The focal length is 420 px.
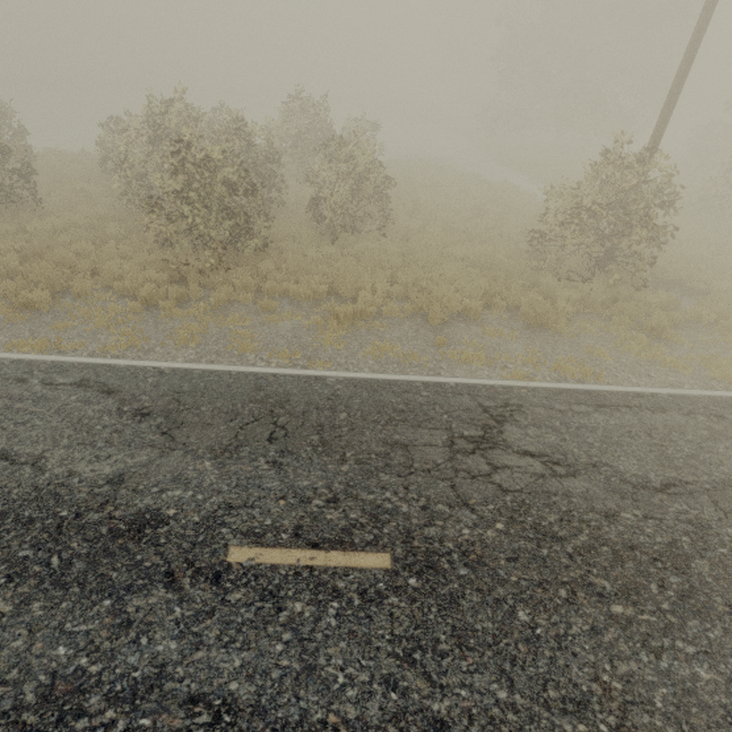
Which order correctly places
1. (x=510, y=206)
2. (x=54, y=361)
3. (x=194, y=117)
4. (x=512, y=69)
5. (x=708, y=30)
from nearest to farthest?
1. (x=54, y=361)
2. (x=194, y=117)
3. (x=510, y=206)
4. (x=512, y=69)
5. (x=708, y=30)

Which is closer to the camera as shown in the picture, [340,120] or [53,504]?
[53,504]

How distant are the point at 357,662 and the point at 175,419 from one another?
164 inches

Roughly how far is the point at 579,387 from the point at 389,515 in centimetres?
475

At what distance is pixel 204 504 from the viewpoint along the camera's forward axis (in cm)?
497

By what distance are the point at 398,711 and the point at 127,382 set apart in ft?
19.9

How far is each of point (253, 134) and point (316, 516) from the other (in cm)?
1271

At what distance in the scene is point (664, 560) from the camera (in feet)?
15.8

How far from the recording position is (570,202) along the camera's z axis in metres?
12.1

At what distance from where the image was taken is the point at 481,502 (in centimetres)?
532

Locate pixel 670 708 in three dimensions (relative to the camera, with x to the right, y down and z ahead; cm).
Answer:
(267, 301, 364)

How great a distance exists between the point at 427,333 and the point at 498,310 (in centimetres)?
214

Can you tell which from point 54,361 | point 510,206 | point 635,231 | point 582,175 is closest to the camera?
point 54,361

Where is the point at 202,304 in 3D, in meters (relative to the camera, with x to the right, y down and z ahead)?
(-3.52, -1.30, 9.02)

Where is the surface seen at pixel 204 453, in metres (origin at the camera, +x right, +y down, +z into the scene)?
(-2.20, 1.20, 5.65)

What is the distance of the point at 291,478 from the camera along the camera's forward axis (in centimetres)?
541

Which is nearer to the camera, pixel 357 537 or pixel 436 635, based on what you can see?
pixel 436 635

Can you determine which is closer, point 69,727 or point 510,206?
point 69,727

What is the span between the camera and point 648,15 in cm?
2459

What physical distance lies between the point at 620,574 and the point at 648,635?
616 millimetres

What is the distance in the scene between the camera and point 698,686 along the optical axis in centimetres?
380
